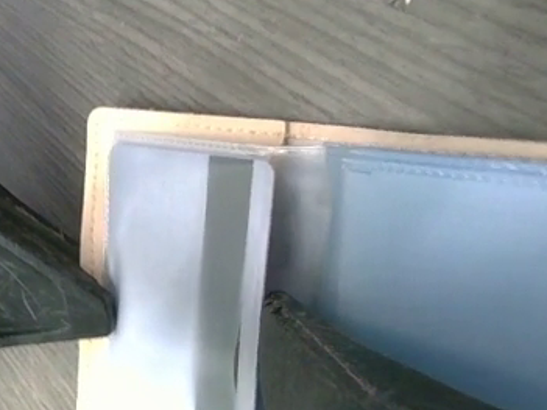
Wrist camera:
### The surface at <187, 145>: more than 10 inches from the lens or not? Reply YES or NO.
NO

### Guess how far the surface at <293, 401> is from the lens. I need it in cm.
12.0 centimeters

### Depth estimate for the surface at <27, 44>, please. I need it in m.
0.212 meters

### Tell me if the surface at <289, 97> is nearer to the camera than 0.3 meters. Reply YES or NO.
YES

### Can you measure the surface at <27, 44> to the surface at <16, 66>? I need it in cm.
0.9 centimeters

